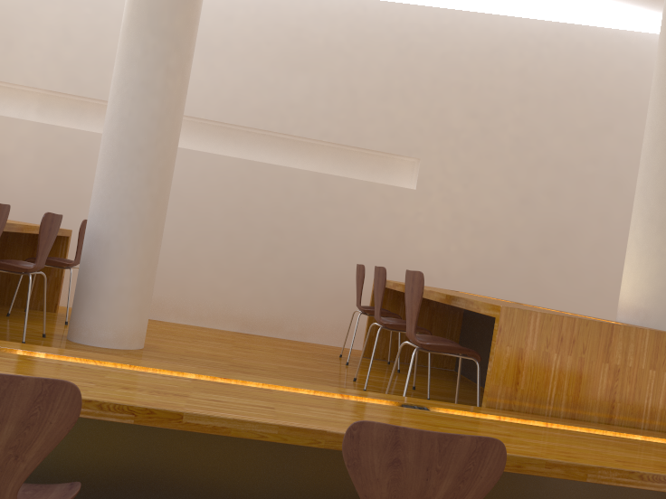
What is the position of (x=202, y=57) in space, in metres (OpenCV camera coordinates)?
(-1.04, -1.54, 6.46)

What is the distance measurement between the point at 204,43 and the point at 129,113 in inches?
83.2

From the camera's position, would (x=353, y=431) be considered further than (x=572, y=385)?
No

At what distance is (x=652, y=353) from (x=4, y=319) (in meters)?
3.83

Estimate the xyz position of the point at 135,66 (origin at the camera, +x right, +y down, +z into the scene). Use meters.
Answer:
(-1.11, -1.03, 4.55)

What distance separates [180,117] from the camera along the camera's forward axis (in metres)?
4.73

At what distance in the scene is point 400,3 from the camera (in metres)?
6.62

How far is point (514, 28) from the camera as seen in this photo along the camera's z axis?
6.72 meters

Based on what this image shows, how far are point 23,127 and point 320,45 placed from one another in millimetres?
2414

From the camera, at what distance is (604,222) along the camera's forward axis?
6793 millimetres

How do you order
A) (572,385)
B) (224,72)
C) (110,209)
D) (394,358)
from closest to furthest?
1. (572,385)
2. (110,209)
3. (394,358)
4. (224,72)

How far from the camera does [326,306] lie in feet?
21.5

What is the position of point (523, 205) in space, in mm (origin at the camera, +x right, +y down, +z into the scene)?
(1613, -372, 6721)

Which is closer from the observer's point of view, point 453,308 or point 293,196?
point 453,308

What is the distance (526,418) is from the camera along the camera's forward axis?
9.28 feet

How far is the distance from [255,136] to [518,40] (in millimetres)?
2371

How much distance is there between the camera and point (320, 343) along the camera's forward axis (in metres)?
6.55

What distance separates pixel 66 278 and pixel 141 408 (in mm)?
4587

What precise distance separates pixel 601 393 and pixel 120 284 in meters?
2.71

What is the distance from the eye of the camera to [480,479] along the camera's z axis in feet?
6.10

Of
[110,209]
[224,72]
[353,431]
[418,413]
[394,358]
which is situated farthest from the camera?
[224,72]

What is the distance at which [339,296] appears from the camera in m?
6.57

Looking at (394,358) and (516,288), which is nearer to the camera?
(394,358)
